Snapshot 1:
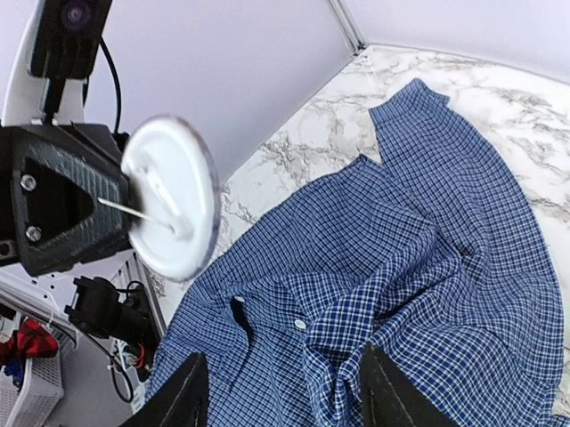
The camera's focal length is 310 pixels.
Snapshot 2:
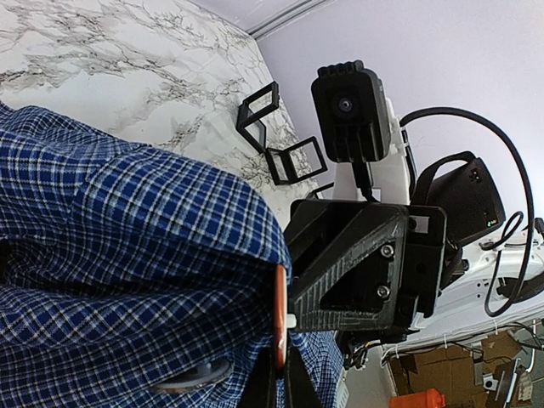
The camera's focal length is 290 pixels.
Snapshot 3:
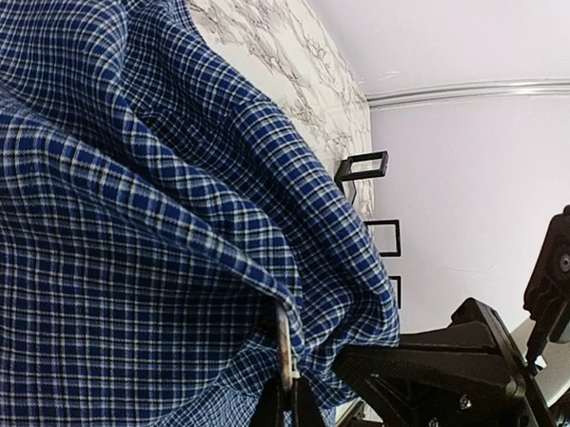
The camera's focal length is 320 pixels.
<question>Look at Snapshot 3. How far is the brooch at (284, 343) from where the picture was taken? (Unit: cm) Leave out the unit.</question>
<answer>9.0</answer>
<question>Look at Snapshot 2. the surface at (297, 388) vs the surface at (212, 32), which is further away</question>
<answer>surface at (212, 32)</answer>
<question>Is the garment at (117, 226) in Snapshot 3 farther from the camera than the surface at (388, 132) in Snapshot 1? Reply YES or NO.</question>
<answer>NO</answer>
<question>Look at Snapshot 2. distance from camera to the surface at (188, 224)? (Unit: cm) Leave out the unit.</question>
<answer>9.6</answer>
